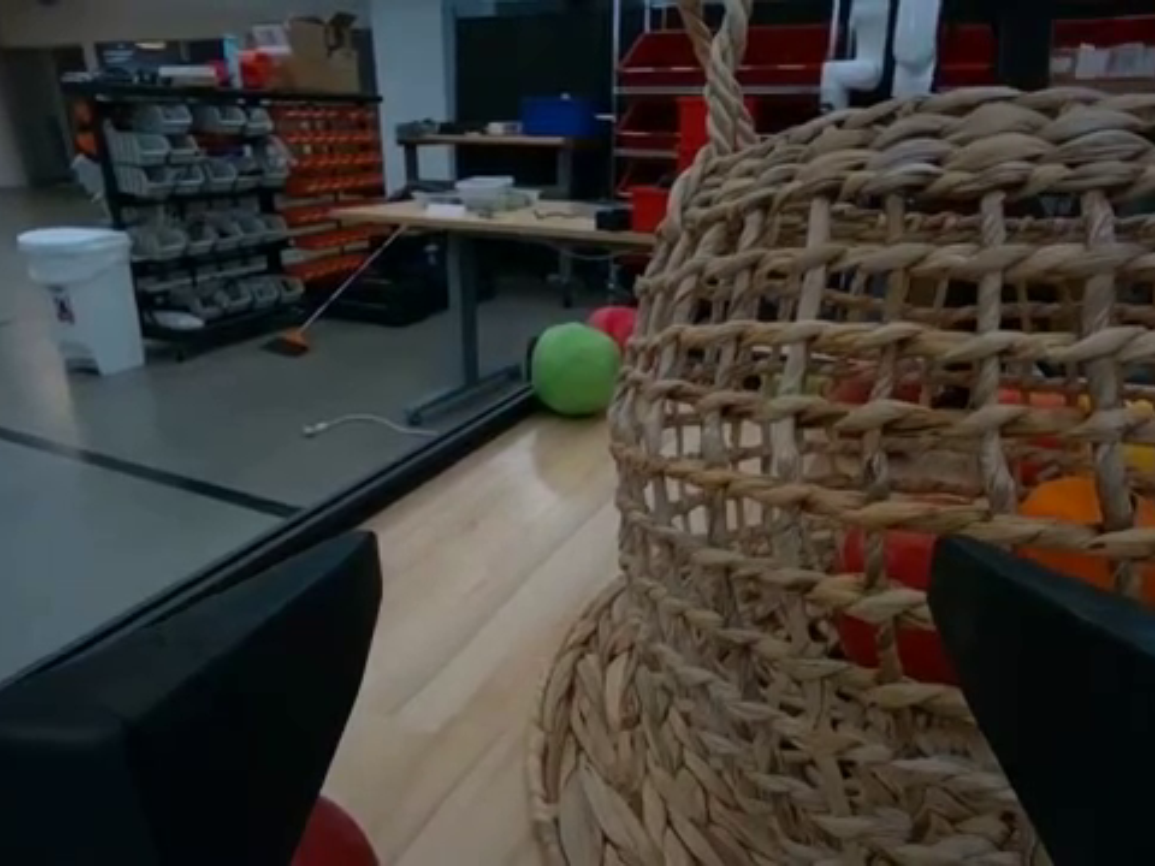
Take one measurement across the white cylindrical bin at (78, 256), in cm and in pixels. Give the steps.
Actual size ≈ 51.1 cm
Edge pixels: (72, 230), (89, 366)
Size in pixels = √((89 - 72)² + (366 - 230)²) = 137 px
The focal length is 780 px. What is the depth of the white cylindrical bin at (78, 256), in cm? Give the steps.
Depth = focal length × actual size / size in pixels = 780 × 51.1 / 137 = 290.9 cm
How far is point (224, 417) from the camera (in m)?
2.721
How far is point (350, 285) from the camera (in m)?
3.858
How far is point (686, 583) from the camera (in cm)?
19.7
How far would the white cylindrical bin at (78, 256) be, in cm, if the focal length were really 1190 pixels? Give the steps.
Depth = focal length × actual size / size in pixels = 1190 × 51.1 / 137 = 443.9 cm
